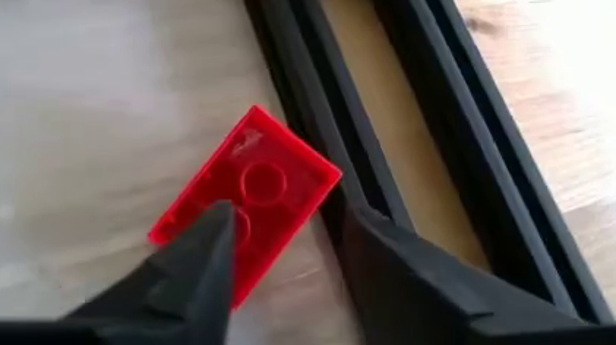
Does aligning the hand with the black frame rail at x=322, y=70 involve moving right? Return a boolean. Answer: true
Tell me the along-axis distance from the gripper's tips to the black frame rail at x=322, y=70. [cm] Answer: About 8cm along the axis.
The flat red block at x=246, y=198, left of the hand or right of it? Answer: For the flat red block at x=246, y=198, it's left.
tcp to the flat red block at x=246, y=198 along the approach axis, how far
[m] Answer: 0.02m forward.
